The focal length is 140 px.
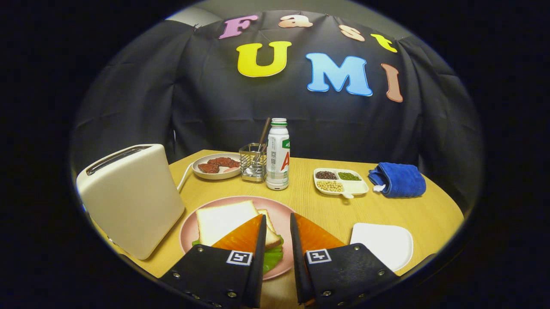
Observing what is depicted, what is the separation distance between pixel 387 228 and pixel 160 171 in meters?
0.43

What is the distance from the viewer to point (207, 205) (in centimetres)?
23.6

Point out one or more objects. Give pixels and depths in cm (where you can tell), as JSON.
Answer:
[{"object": "wire utensil holder", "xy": [252, 163]}, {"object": "cream toaster", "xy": [133, 197]}, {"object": "wooden table", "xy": [429, 215]}, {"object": "white bread slice", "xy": [221, 221], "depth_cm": 14.7}, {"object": "bare white tray", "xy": [382, 242]}, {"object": "white bottle", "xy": [278, 155], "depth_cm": 33.7}]

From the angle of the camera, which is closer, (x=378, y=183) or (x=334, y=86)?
(x=378, y=183)

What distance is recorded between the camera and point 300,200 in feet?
1.08

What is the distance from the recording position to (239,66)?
59.8cm

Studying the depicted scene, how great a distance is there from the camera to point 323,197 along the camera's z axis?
0.34 m

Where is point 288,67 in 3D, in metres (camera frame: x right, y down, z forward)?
(0.051, -0.559, 0.583)

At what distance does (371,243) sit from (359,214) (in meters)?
0.10

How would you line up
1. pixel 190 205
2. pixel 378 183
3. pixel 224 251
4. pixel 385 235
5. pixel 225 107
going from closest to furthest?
pixel 224 251, pixel 385 235, pixel 190 205, pixel 378 183, pixel 225 107

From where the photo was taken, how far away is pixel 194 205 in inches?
10.98

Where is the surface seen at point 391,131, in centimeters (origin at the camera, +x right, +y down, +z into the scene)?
(64.3, -18.8, 60.3)

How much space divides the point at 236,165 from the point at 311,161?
31.3 cm

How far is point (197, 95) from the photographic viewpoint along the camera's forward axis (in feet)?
2.19

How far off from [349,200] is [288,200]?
160mm

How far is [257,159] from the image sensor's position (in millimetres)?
399

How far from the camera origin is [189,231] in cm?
17.1

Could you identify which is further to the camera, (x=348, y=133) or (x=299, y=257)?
(x=348, y=133)
